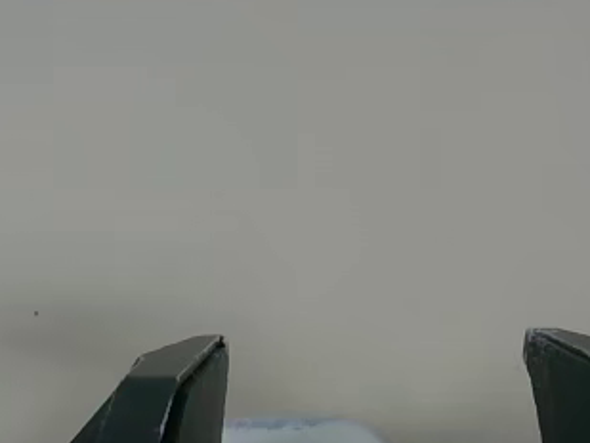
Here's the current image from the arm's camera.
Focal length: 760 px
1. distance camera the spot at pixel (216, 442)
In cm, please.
9.2 cm.
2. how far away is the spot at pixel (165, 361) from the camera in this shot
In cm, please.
8.5 cm.
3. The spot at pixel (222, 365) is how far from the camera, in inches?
3.8 in.
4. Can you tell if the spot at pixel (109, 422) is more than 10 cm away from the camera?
No.
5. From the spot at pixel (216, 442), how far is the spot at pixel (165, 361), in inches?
0.6 in.
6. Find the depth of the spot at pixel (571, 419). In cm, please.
8.8 cm.
